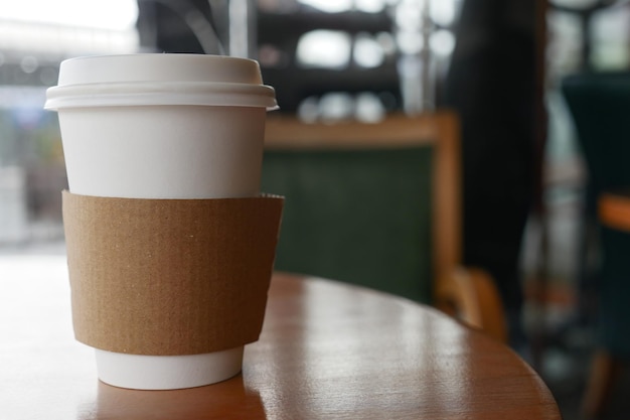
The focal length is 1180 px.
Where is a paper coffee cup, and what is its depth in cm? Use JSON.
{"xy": [163, 160], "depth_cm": 45.9}
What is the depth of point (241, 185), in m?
0.48
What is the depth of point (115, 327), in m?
0.47
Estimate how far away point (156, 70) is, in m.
0.45
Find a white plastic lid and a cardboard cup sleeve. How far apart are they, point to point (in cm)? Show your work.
White plastic lid: pixel (159, 82), depth: about 44.9 cm
Cardboard cup sleeve: pixel (169, 272), depth: about 46.3 cm
Difference in the image plane: about 7.3 cm
Depth difference = 46.3 - 44.9 = 1.4 cm
Distance = sqrt(difference in the image plane^2 + depth difference^2) = sqrt(7.3^2 + 1.4^2) = 7.4 cm
